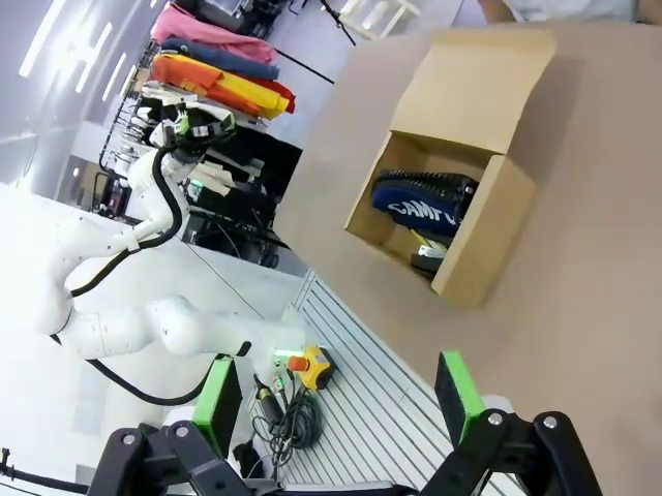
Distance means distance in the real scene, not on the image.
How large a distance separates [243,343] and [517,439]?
0.875 metres

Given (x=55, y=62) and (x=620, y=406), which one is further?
(x=55, y=62)

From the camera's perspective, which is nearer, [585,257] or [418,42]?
[585,257]

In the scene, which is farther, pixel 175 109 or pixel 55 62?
pixel 55 62

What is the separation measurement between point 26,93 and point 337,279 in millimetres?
3423

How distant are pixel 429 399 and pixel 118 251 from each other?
0.734m

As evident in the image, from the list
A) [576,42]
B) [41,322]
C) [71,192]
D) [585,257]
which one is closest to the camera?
[585,257]

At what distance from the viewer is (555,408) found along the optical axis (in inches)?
13.17

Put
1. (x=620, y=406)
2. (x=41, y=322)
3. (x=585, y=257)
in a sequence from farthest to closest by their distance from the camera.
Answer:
(x=41, y=322) > (x=585, y=257) > (x=620, y=406)

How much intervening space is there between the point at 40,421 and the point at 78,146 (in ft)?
15.770

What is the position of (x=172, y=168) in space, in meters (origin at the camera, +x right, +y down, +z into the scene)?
(-0.368, -0.200, 0.803)

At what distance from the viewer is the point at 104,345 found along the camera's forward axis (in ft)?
2.391

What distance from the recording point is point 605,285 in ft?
1.073

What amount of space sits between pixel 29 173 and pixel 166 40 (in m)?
2.938

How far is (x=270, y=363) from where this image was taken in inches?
37.37

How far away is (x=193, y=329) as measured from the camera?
789 mm

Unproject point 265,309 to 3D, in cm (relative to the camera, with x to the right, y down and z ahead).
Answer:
(-38.2, 31.5, 214.1)

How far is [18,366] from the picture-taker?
5.108 feet

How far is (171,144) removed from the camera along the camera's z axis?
706 millimetres

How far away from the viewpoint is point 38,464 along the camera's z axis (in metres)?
1.754

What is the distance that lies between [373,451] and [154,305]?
59.8cm

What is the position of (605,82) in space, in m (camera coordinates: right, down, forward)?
(0.357, -0.225, 0.358)

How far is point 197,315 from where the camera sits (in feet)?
2.727
